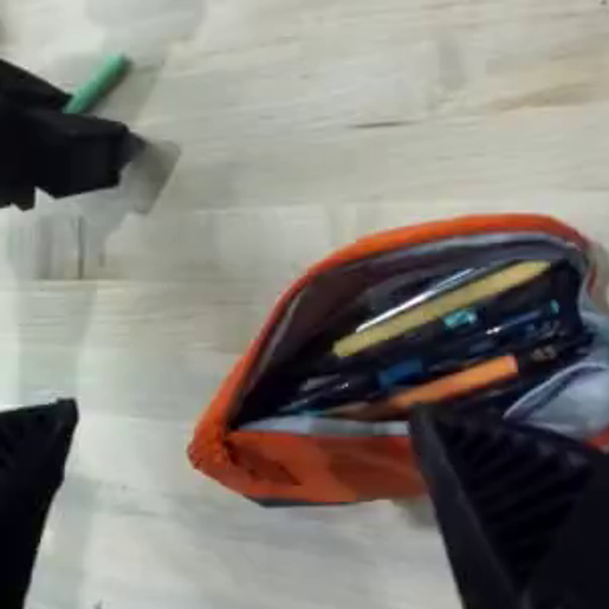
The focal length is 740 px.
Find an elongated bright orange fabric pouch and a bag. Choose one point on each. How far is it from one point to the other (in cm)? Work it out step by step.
Elongated bright orange fabric pouch: pixel (288, 468), depth ≈ 37.2 cm
Bag: pixel (444, 314), depth ≈ 37.1 cm
Offset across the image ≈ 11.0 cm
Depth offset = 37.2 − 37.1 = 0.1 cm
Distance = √(offset across the image² + depth offset²) = √(11.0² + 0.1²) = 11.0 cm
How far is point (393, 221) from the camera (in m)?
0.419
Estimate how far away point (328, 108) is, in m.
0.442
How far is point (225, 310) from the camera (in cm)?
46.6
